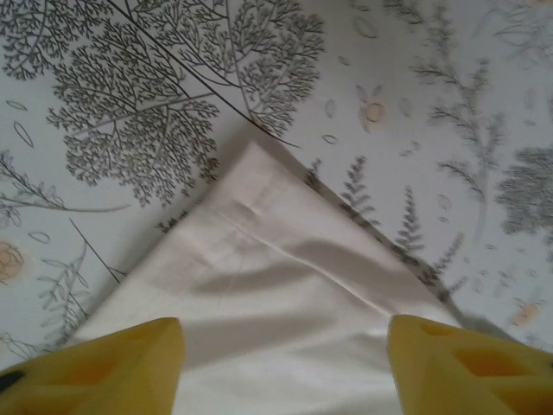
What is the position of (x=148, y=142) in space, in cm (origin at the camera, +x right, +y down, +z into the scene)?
(-4.9, -2.5, 12.5)

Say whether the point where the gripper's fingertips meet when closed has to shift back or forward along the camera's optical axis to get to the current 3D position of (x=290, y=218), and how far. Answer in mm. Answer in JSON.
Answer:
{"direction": "forward", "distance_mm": 54}

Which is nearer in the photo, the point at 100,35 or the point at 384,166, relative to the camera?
the point at 100,35

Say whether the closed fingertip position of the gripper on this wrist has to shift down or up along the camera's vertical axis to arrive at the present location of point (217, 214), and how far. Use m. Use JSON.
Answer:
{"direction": "up", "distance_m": 0.032}

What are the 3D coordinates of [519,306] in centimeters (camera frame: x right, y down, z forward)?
(14.3, 5.9, 19.8)

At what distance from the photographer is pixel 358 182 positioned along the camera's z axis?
149mm

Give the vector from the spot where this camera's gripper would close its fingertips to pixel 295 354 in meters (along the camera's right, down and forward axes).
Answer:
(0.007, 0.042, 0.080)

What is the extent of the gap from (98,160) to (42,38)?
42mm

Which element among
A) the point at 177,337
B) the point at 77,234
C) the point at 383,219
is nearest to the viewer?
the point at 177,337

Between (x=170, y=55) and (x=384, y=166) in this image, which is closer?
(x=170, y=55)

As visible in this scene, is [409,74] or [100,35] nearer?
[100,35]

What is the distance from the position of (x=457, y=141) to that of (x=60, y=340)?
19.7cm

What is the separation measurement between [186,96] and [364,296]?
0.407 ft

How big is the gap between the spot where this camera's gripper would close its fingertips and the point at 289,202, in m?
0.063

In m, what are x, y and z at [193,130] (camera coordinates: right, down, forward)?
(-0.032, -0.029, 0.127)

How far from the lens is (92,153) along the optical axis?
0.122 metres

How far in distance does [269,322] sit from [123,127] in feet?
0.355

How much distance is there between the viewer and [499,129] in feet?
0.508

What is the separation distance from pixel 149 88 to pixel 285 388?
0.161 meters

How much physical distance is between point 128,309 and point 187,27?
0.116m

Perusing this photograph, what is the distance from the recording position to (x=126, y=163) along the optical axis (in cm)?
12.6

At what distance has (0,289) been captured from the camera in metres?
0.132

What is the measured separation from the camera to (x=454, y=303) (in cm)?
18.6

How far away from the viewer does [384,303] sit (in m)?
0.174

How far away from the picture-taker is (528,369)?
6.3 centimetres

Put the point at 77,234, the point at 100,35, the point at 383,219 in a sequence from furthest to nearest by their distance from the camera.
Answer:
the point at 383,219
the point at 77,234
the point at 100,35

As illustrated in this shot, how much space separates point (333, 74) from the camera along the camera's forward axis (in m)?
0.131
